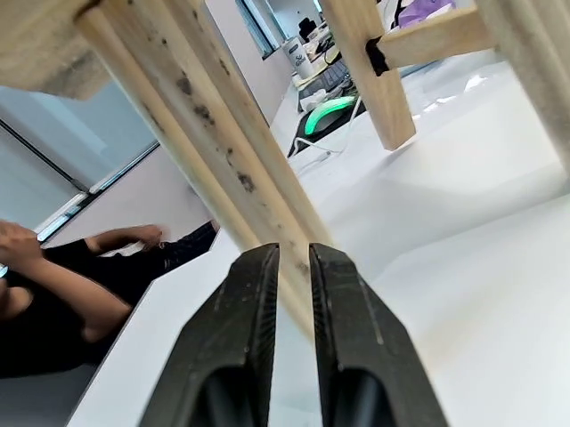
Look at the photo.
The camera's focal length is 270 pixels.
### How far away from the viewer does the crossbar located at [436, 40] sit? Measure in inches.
7.5 inches

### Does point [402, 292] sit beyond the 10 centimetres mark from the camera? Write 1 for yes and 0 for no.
1

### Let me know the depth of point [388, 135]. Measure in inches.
12.0 inches

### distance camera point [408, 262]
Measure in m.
0.207 metres

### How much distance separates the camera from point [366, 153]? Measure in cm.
38.2 centimetres

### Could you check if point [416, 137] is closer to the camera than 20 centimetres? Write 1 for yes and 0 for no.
0

